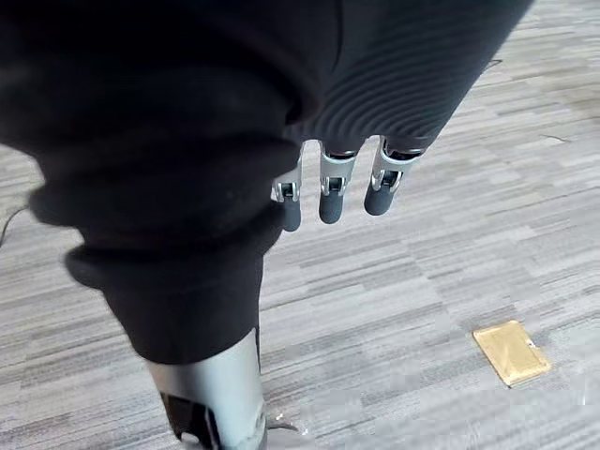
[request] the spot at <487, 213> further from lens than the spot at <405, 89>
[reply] yes
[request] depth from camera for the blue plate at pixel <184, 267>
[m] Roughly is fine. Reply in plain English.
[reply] No blue plate in view, so I can't say.
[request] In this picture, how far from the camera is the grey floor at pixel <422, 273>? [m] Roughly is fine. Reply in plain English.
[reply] 0.71 m.
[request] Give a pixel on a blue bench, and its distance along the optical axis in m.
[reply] I can't tell, because I don't see any blue bench.
